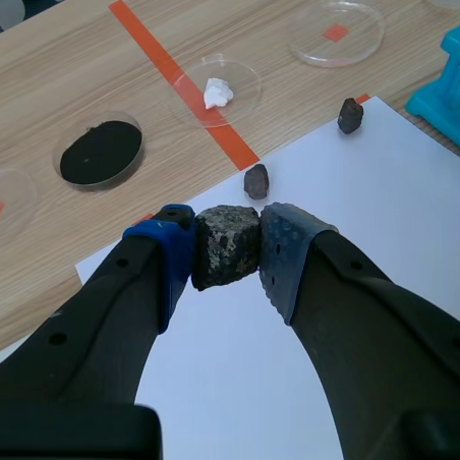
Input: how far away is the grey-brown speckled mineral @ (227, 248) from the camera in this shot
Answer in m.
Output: 0.139 metres
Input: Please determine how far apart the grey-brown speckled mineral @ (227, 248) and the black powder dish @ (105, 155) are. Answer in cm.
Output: 26.3 centimetres
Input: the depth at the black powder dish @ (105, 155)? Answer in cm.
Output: 37.4 centimetres
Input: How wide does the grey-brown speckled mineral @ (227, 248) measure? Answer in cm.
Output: 2.4 centimetres
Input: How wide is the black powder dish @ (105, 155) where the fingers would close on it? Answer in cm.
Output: 8.1 centimetres
